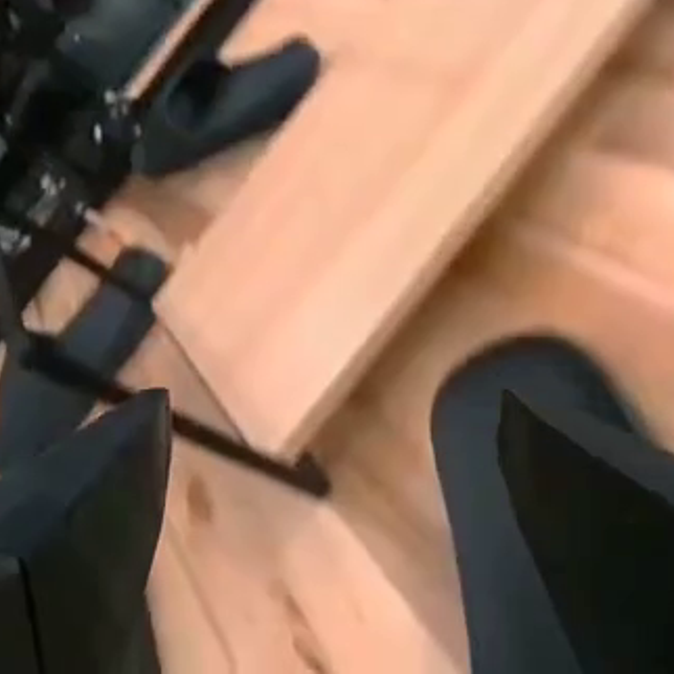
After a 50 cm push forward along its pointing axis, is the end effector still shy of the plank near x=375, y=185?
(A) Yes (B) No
B
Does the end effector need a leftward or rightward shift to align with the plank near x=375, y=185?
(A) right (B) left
A
